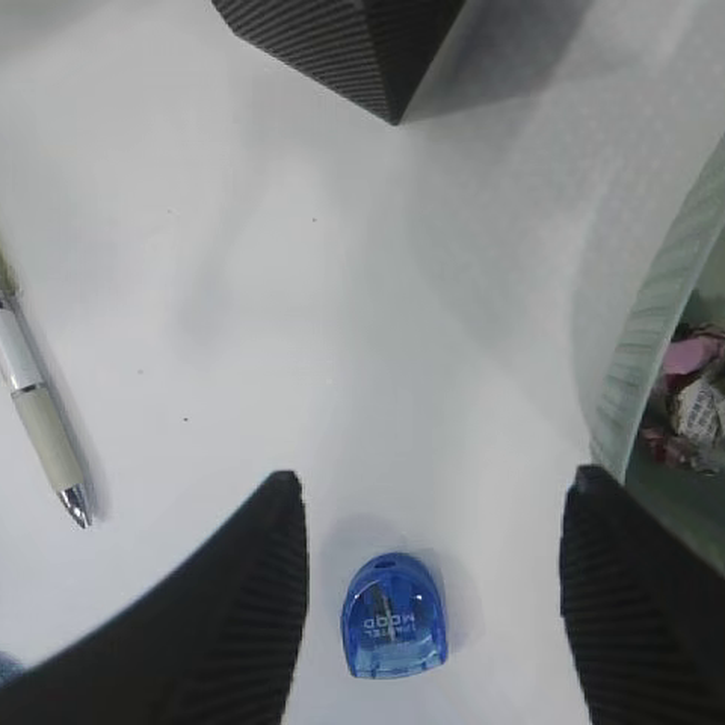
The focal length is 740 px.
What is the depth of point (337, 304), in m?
0.28
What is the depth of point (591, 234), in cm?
27.9
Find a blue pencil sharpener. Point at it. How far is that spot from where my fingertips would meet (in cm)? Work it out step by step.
Where the fingertips would meet: at (429, 488), depth ≈ 12.1 cm
Blue pencil sharpener: at (394, 623), depth ≈ 26.2 cm
Forward = object depth − fingertip depth = 26.2 − 12.1 = 14.1 cm
Right of the fingertips ≈ -1.3 cm
Down from the fingertips ≈ 7.7 cm
Straight-line distance = √(forward² + right² + down²) = √(14.1² + (-1.3)² + 7.7²) = 16.1 cm
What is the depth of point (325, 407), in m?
0.28
